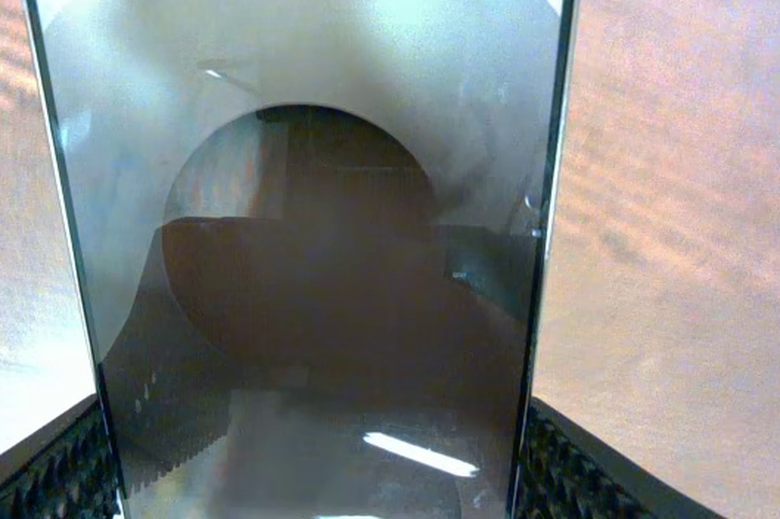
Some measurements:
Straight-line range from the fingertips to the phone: six centimetres.
